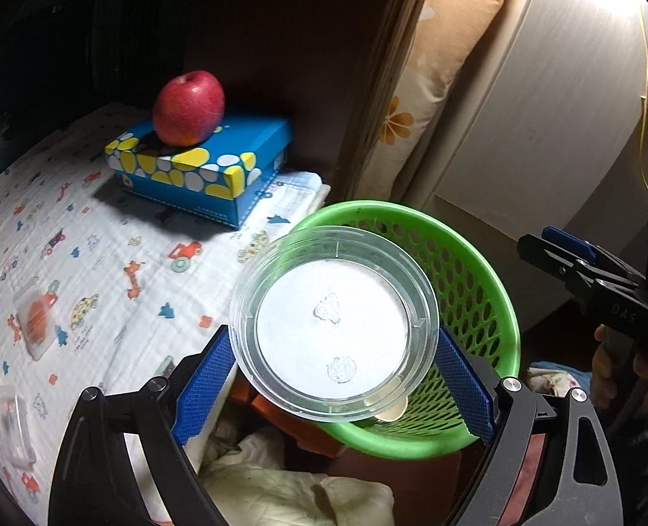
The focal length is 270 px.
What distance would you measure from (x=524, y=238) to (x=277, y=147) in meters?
0.285

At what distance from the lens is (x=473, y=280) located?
0.293 m

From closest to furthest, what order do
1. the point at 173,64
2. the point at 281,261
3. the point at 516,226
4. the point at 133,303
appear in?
the point at 281,261 < the point at 133,303 < the point at 173,64 < the point at 516,226

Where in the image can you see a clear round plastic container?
[333, 322]

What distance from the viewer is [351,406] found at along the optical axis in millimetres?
106

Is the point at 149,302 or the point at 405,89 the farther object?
the point at 405,89

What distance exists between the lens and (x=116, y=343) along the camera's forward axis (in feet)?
0.641

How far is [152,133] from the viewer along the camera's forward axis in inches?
10.55

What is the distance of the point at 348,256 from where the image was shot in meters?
0.132

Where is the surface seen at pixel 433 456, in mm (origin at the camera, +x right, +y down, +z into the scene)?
(78, 142, 147)

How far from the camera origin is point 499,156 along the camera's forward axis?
452 mm

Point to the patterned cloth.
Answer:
(93, 257)

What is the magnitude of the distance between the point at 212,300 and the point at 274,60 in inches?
12.08

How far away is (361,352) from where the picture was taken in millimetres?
116

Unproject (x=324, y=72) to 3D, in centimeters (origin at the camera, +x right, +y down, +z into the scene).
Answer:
(-0.2, -23.7, 27.5)

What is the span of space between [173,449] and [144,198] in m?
0.370

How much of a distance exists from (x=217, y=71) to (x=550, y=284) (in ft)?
3.294

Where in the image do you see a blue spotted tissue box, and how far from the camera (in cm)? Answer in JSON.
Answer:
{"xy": [202, 170], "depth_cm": 23.5}

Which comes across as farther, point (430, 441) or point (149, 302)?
point (149, 302)

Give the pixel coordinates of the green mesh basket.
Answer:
(477, 287)

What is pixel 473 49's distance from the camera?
0.398 metres

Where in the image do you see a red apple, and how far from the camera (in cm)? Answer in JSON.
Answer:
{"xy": [189, 107], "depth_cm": 21.3}
